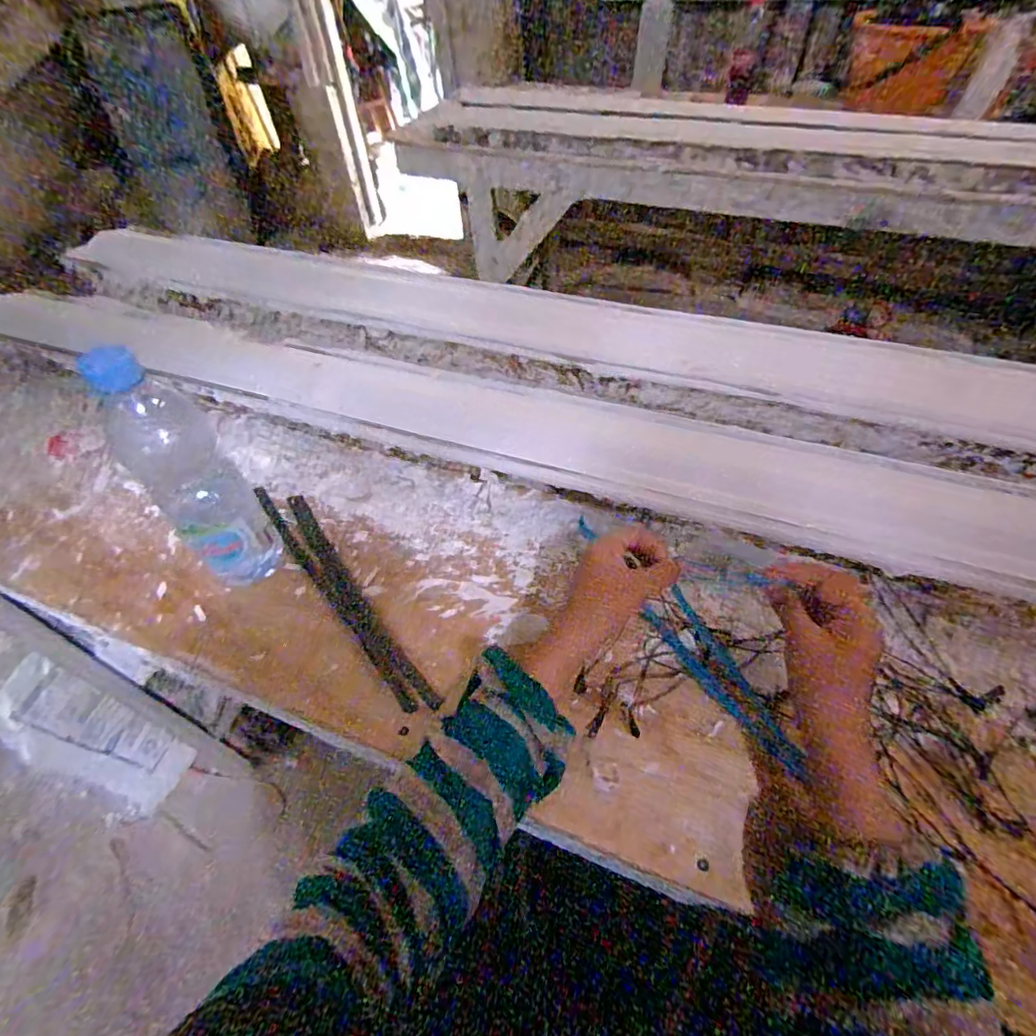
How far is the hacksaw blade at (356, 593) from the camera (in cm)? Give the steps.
Opposite edges: (288, 498), (434, 711)
Real span ≈ 24.4 cm
Span in the image = sqrt((434 - 288)^2 + (711 - 498)^2) = 258 px
Focal length ≈ 530 px
Distance = focal length * real span / span in the image = 530 * 24.4 / 258 = 50.1 cm
